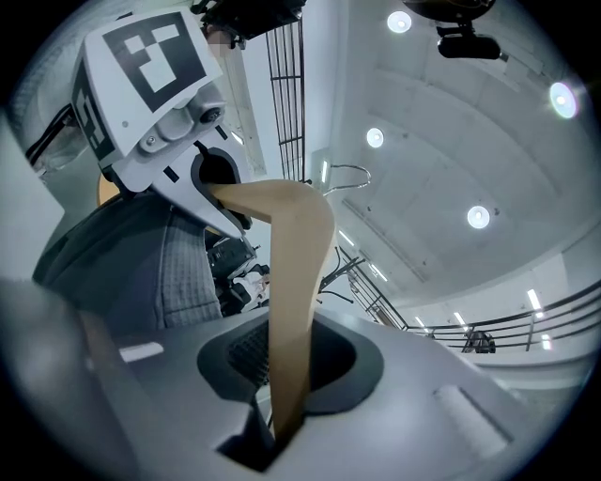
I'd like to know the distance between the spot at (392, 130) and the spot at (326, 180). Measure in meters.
3.20 m.
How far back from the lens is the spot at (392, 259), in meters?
5.55 m.
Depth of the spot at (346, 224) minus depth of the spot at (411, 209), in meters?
2.81 m.
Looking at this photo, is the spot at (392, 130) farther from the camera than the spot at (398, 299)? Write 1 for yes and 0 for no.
0
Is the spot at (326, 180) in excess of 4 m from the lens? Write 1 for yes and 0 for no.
1
